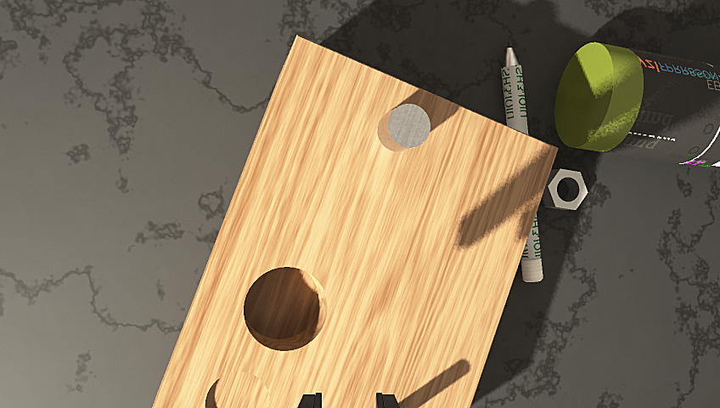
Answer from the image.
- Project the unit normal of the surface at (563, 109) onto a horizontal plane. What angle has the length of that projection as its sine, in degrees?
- 90°
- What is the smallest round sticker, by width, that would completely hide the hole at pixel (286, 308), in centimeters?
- 3.0 cm
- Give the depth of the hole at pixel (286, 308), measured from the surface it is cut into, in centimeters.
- 2.2 cm
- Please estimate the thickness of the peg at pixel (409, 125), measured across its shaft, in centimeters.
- 1.5 cm
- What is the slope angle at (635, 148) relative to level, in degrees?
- 68°
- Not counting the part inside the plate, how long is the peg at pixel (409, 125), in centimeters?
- 1.6 cm
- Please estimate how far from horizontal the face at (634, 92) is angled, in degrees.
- 2°
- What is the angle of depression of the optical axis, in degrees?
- 78°
